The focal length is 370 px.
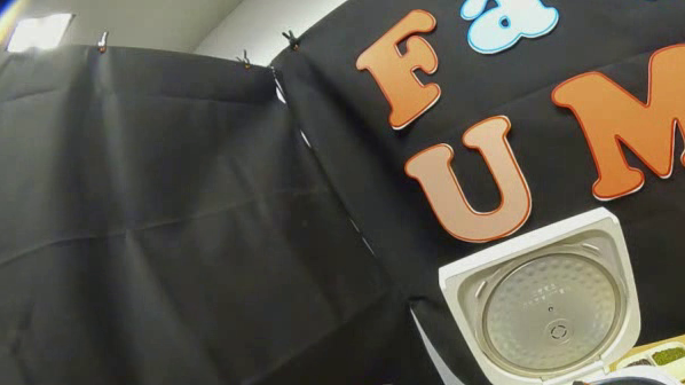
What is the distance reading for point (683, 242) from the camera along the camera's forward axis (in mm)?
499

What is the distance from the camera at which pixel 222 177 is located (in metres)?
0.917

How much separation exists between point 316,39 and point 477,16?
0.622 meters

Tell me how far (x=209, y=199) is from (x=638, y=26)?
41.62 inches

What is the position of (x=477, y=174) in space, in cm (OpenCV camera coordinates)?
(32.2, -5.3, 84.3)

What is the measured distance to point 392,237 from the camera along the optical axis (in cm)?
105.4

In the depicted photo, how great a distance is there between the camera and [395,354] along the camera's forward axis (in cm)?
90.7

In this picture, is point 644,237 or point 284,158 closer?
point 644,237

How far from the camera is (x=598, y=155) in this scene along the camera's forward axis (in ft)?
2.037

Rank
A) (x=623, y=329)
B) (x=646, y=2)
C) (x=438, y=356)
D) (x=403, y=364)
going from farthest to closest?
1. (x=438, y=356)
2. (x=403, y=364)
3. (x=646, y=2)
4. (x=623, y=329)

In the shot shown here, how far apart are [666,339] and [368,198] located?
926 millimetres

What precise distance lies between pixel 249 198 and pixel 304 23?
2.675 feet

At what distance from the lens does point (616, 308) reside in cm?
32.6

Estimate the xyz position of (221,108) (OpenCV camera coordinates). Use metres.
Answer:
(-0.389, -0.294, 1.072)

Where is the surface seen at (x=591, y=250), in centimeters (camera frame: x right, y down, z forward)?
(27.7, 7.0, 33.6)

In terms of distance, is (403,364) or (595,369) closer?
(595,369)

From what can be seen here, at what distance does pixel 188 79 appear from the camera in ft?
3.394

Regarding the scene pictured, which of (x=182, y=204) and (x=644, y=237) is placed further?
(x=182, y=204)

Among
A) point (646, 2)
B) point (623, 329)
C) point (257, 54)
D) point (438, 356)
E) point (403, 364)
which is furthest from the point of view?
point (257, 54)

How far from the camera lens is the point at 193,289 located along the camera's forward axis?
67.5cm

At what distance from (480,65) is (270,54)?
0.885 meters

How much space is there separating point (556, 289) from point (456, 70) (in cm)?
69.6

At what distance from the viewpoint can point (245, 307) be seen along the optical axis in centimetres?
72.3
